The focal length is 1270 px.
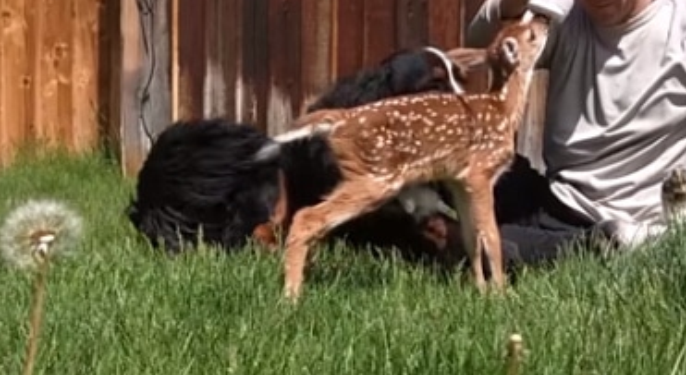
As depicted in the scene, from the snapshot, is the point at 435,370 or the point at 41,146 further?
the point at 41,146

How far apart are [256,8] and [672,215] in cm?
651

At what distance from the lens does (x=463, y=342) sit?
9.53 feet

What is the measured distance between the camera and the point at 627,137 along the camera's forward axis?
483 centimetres

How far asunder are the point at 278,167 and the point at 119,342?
1.86m

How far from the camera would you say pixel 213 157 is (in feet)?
16.8

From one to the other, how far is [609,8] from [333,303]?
6.02 feet

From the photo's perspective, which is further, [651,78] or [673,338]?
[651,78]

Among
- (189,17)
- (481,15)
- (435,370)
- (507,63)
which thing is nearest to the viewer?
(435,370)

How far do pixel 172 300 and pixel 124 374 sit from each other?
0.91 m

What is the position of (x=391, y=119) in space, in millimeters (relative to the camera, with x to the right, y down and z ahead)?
(146, -208, 3849)

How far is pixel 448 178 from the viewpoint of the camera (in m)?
3.96

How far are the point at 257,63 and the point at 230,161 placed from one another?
17.9 feet

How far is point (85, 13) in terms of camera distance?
1107cm

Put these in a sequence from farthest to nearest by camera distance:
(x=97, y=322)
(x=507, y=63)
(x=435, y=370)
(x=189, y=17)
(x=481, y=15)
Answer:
(x=189, y=17)
(x=481, y=15)
(x=507, y=63)
(x=97, y=322)
(x=435, y=370)

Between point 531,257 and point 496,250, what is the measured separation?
0.57 m

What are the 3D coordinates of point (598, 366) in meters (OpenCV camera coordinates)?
(0.56, 0.39, 2.78)

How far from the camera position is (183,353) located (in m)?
3.01

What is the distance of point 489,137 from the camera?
399cm

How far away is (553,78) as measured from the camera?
5.10 meters

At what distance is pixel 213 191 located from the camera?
506 centimetres

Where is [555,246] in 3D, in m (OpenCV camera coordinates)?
(0.78, 0.22, 4.60)

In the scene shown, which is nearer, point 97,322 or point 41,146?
point 97,322
